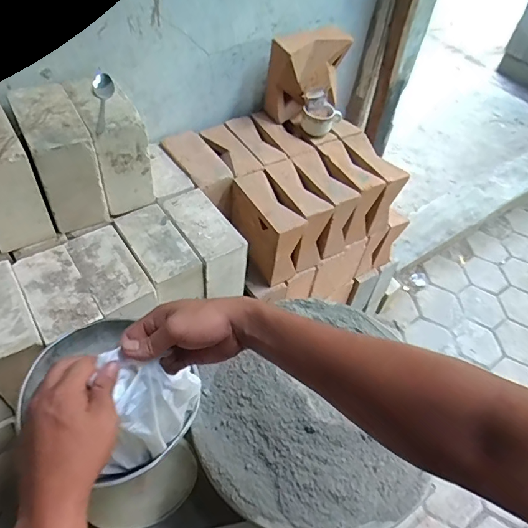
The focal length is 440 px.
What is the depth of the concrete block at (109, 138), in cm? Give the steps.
Edges: (87, 78), (135, 210)
True span ≈ 28.6 cm
Apparent span = √((135 - 87)² + (210 - 78)²) = 140 px
Distance from the camera = focal length · true span / apparent span = 440 · 28.6 / 140 = 89.9 cm
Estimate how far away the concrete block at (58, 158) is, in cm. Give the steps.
Edges: (37, 86), (91, 226)
True span ≈ 28.8 cm
Apparent span = √((91 - 37)² + (226 - 86)²) = 150 px
Distance from the camera = focal length · true span / apparent span = 440 · 28.8 / 150 = 84.5 cm
